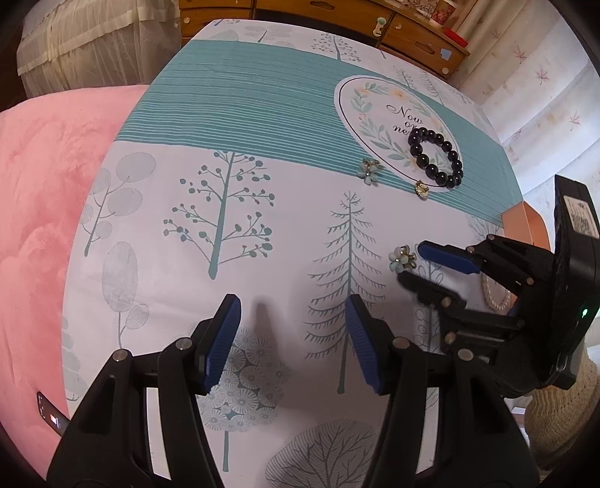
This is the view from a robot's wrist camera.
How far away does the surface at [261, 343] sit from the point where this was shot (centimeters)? It's 14.4 centimeters away.
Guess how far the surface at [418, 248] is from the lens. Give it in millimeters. 182 millimeters, roughly.
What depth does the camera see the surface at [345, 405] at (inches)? About 5.4 inches.
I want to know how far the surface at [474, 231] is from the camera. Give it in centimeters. Somewhere near 21.6 centimeters.
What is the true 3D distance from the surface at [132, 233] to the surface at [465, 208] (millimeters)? Around 346 millimeters, point to point.
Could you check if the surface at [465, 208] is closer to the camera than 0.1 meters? No.
